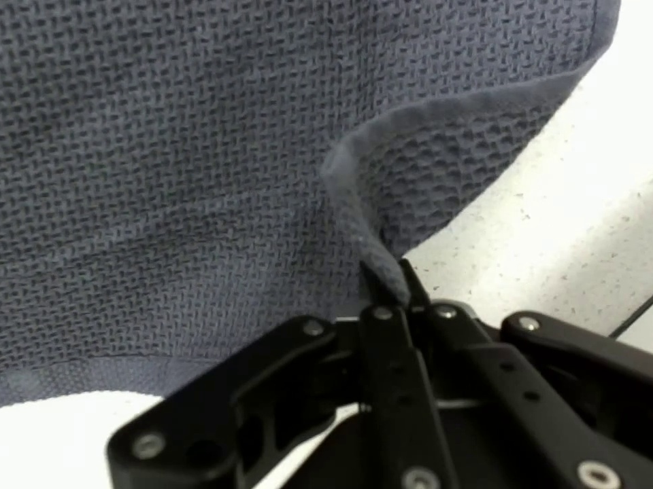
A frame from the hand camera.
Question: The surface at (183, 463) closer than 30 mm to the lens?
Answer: no

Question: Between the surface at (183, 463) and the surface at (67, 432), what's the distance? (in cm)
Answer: 21.0 cm

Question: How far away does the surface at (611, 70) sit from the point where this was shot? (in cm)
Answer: 21.1 cm

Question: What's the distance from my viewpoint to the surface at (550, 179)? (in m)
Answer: 0.233 m

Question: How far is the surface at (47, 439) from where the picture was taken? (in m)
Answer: 0.247 m

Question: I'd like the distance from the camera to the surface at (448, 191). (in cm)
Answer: 15.1 cm

